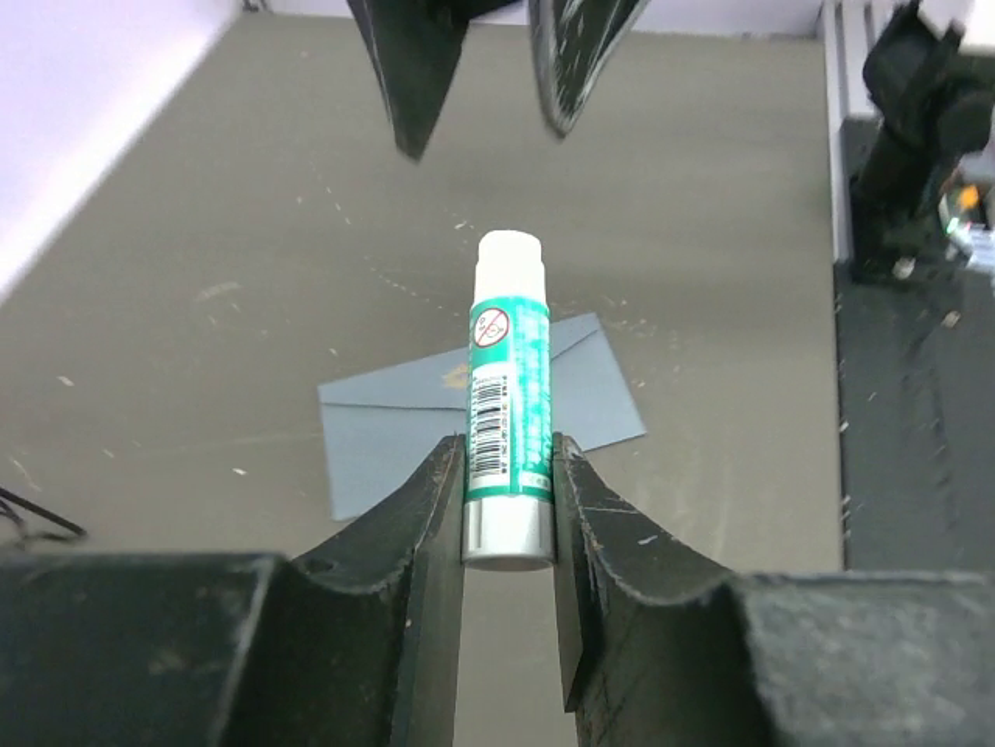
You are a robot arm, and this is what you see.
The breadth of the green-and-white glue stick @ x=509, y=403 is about 1.8 cm.
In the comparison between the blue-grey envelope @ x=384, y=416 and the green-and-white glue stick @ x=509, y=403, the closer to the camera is the green-and-white glue stick.
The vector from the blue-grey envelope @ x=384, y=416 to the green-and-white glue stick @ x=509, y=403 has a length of 33.2 cm.
